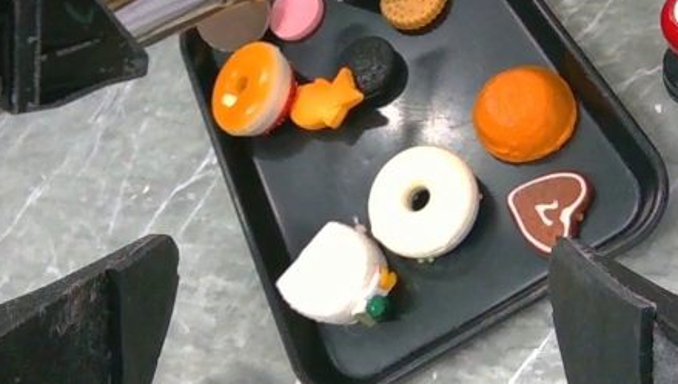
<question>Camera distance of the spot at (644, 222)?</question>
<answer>33.3 cm</answer>
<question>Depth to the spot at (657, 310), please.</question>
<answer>9.4 cm</answer>
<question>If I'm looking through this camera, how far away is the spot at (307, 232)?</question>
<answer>45.6 cm</answer>
